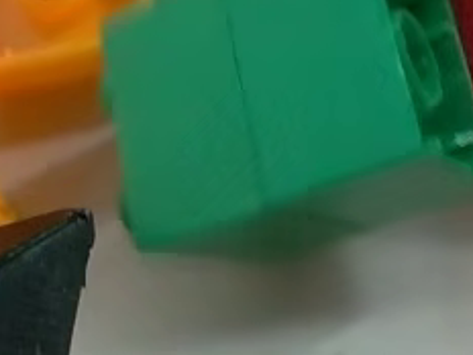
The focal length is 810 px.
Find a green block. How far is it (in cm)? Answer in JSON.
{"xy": [294, 80], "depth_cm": 9.4}
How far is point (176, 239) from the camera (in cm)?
10.0
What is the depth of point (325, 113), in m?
0.092
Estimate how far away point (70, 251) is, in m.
0.088
